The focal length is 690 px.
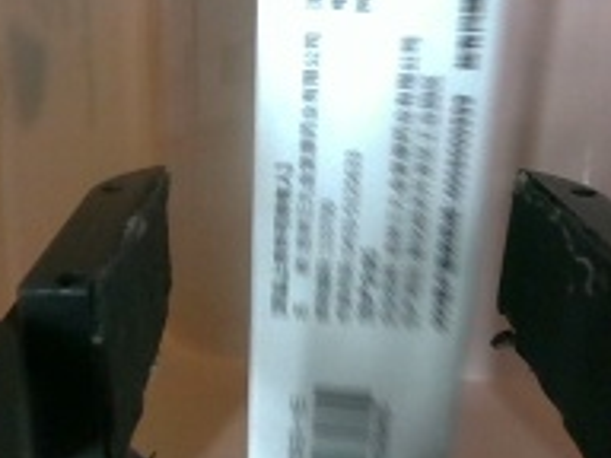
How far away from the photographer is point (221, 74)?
0.569 ft

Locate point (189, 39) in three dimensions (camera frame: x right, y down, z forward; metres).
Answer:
(-0.029, -0.048, 0.171)

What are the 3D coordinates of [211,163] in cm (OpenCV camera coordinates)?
(-2.5, -1.7, 18.2)

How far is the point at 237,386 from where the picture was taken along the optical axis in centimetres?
20.5

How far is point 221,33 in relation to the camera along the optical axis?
0.170 m

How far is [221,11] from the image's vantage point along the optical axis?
16.8 cm

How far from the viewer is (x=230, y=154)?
18.1 cm

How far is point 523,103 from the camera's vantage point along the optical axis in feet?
0.565

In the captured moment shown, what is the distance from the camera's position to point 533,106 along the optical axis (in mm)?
172

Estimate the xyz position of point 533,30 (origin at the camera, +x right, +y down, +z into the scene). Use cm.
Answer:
(5.4, -4.8, 16.6)

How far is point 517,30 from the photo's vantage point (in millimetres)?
166

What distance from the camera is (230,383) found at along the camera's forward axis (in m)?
0.205
